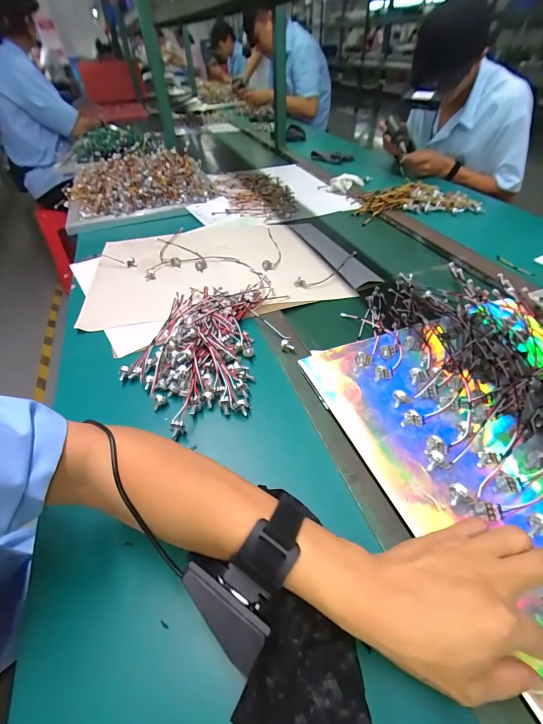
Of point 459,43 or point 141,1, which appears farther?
point 141,1

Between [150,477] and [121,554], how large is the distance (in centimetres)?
13.2

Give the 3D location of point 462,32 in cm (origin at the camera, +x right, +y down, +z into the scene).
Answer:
(45.8, -78.9, 78.5)

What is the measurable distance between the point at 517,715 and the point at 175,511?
0.273 meters

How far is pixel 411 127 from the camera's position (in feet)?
3.610

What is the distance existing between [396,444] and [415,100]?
38.24 inches

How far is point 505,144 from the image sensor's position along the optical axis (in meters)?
0.941

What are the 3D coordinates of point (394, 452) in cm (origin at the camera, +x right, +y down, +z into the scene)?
(13.3, 9.8, 35.5)

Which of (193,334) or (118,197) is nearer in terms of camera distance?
(193,334)

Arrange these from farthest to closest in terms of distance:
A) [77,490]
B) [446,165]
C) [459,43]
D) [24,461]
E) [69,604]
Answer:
[446,165], [459,43], [69,604], [77,490], [24,461]

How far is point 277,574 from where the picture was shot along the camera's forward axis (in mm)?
213

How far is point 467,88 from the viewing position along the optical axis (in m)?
0.906

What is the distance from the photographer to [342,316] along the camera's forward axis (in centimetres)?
56.1

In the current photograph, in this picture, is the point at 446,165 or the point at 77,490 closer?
the point at 77,490

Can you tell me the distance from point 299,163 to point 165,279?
867 mm

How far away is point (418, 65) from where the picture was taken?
0.823m

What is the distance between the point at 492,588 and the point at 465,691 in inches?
2.22

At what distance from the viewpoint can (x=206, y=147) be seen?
173.6 centimetres

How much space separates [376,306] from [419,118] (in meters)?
0.879

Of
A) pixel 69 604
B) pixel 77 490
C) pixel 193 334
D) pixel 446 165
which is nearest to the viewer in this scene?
pixel 77 490

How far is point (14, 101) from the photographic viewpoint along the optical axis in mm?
1378

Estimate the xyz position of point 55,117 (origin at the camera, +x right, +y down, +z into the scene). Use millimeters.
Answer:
(-928, -1053, 1408)

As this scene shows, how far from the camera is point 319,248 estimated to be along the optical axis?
736 mm
